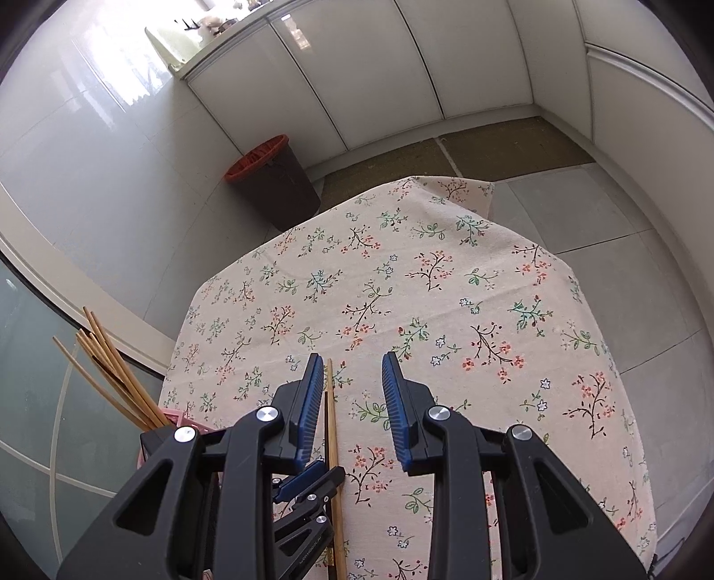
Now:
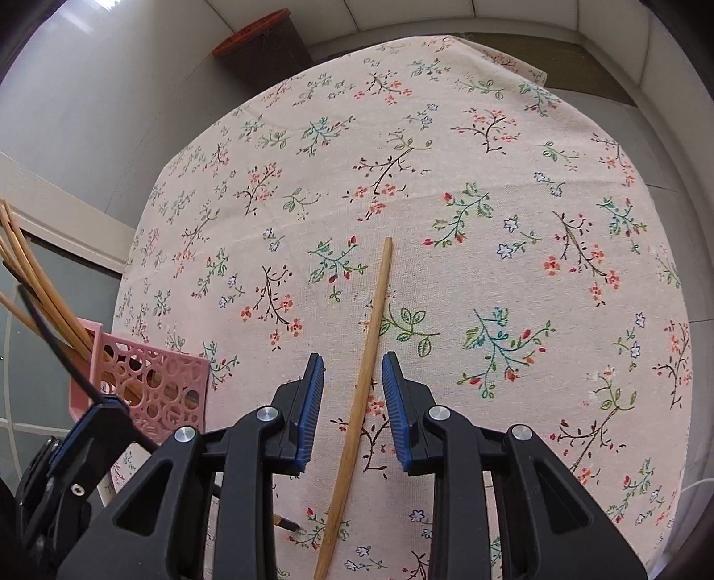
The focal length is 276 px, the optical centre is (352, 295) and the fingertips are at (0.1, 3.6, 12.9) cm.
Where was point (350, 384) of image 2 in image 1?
[345, 450]
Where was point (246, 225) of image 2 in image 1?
[272, 351]
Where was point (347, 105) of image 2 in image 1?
[336, 259]
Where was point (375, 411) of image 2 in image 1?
[361, 464]
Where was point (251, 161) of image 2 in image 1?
[271, 302]
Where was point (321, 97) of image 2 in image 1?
[318, 251]
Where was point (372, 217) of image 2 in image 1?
[354, 347]
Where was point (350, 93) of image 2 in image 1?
[337, 248]
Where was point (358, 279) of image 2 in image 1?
[347, 388]
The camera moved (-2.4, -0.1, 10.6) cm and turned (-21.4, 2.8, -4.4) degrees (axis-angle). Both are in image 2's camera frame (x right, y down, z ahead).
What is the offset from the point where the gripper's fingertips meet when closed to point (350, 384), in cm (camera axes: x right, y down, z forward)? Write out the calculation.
Same point in image 1: (345, 450)
Lens distortion: too large to triangulate
Depth by eye ≈ 14.9 cm
Right of the camera ≈ -0.1 cm
Down from the camera ≈ 5.0 cm
From the fingertips = (right, down, depth) - fingertips = (-0.1, 5.0, 14.9) - (0.1, 3.6, 12.9) = (-0.2, 1.4, 2.0) cm
If I closed now, would that point be between the fingertips? no
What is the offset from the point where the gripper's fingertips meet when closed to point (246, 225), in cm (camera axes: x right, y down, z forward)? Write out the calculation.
Same point in image 1: (272, 351)
Lens distortion: too large to triangulate
Depth by eye ≈ 21.7 cm
Right of the camera ≈ -9.0 cm
Down from the camera ≈ -6.0 cm
From the fingertips = (right, down, depth) - fingertips = (-9.0, -6.0, 21.7) - (0.1, 3.6, 12.9) = (-9.1, -9.6, 8.8) cm
If I closed now, would that point be between the fingertips? no
